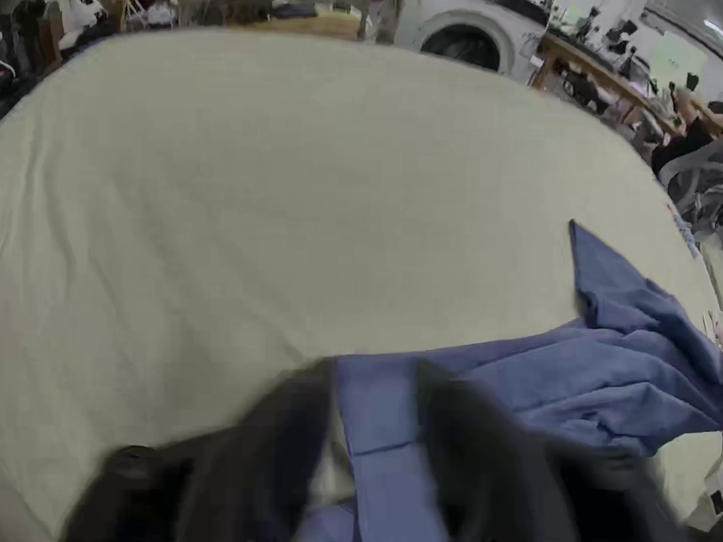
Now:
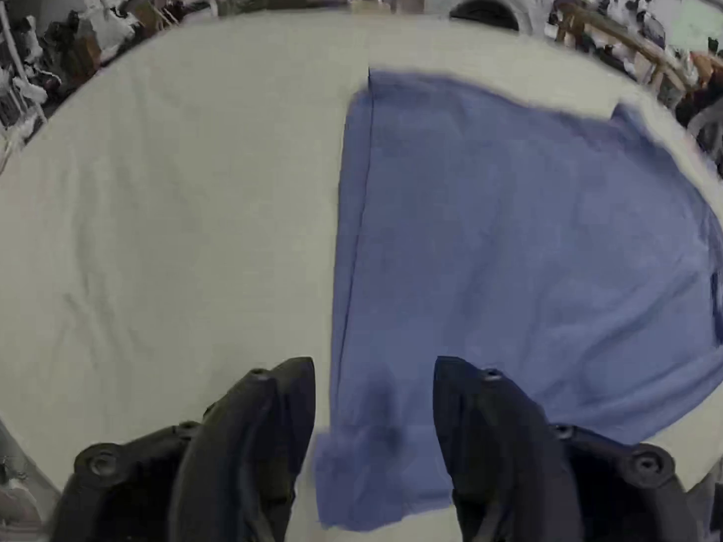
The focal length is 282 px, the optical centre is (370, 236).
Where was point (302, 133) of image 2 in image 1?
[184, 336]
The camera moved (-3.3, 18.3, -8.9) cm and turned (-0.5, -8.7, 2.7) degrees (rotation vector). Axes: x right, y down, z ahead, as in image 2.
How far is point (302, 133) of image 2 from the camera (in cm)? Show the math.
Same point in image 1: (184, 336)
Lens distortion: too large to triangulate
Depth ≈ 27.6 cm
